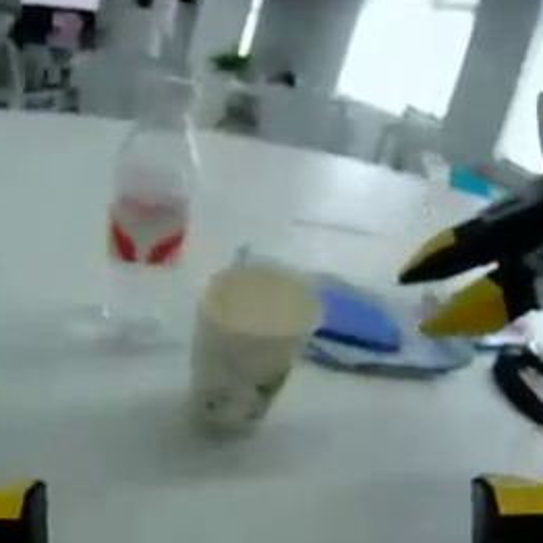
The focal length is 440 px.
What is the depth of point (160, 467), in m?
0.218
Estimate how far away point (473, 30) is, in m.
2.534
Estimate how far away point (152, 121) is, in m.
0.237
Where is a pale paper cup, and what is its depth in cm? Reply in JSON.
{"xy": [258, 316], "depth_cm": 23.3}
